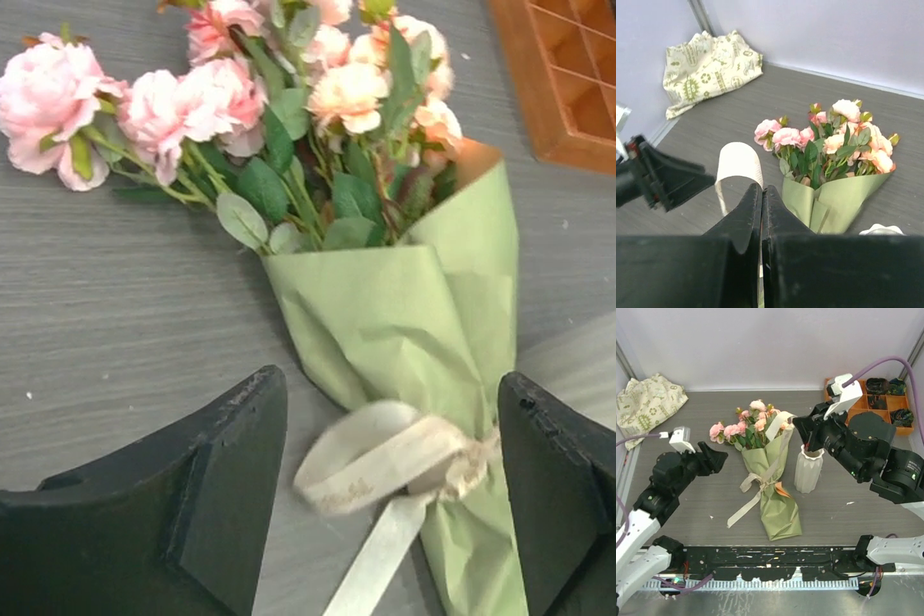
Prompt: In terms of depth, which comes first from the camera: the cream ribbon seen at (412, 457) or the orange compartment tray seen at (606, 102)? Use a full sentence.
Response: For the cream ribbon seen at (412, 457) versus the orange compartment tray seen at (606, 102), closer to the camera is the cream ribbon.

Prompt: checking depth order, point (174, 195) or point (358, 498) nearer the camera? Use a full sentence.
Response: Between point (174, 195) and point (358, 498), the one that comes first in depth is point (358, 498).

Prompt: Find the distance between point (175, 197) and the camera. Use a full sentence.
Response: Point (175, 197) has a depth from the camera of 36cm.

